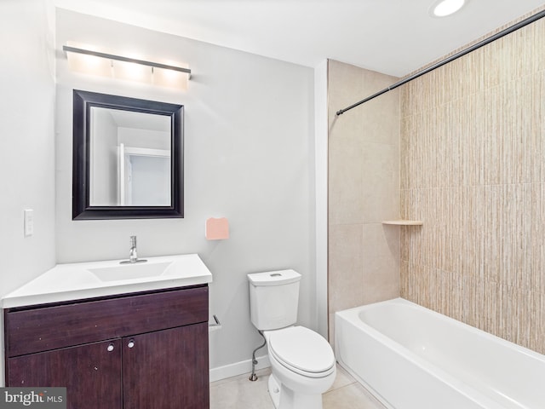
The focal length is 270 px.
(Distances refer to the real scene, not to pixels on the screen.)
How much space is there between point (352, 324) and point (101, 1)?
2623 mm

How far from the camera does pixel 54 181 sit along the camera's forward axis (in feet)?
5.18

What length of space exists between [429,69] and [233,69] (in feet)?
4.23

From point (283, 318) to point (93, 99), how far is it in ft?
6.16

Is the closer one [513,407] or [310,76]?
[513,407]

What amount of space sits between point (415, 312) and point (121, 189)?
243 centimetres

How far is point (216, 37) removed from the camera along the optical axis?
191cm

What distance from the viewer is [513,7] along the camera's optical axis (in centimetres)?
163

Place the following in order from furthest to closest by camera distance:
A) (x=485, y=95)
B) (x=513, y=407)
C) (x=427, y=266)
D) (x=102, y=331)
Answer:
(x=427, y=266) > (x=485, y=95) > (x=513, y=407) > (x=102, y=331)

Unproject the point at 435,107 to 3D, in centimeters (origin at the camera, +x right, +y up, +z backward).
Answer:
(131, 78, -221)

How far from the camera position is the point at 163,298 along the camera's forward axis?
131 cm

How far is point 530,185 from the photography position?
166 cm

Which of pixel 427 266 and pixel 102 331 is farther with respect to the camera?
pixel 427 266

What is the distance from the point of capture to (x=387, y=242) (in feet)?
8.10

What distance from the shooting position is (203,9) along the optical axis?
1.66 metres

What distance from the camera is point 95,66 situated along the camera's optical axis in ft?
5.43

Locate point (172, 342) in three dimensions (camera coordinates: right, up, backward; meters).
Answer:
(-0.48, -0.67, -1.33)

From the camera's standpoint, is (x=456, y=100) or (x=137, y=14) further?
(x=456, y=100)

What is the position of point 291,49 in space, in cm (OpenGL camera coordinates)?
(14, 116, -207)

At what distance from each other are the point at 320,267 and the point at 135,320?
1.44m

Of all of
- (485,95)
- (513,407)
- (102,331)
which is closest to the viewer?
(102,331)

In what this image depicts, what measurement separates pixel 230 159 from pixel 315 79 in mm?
1041

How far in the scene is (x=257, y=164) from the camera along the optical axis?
6.88 feet
